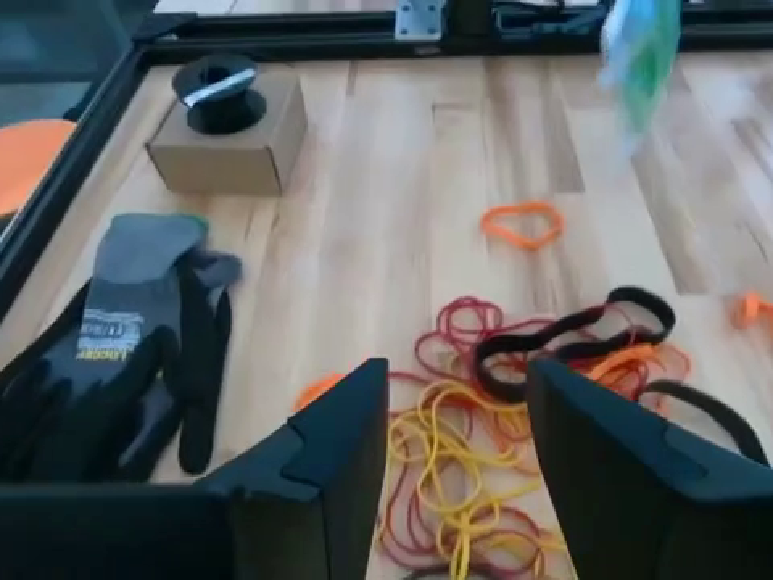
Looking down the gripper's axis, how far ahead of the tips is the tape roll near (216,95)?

0.331 metres.

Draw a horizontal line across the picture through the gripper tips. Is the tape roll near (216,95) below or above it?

Above.

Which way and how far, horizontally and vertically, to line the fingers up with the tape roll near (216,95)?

Left by 0.165 metres, up by 0.063 metres.

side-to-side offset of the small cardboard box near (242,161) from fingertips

Left by 0.153 metres.

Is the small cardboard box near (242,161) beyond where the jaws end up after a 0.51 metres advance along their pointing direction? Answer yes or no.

No.

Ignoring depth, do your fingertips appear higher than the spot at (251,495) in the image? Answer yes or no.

Yes.

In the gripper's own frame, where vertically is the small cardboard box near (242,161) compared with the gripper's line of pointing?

Up by 0.012 metres.

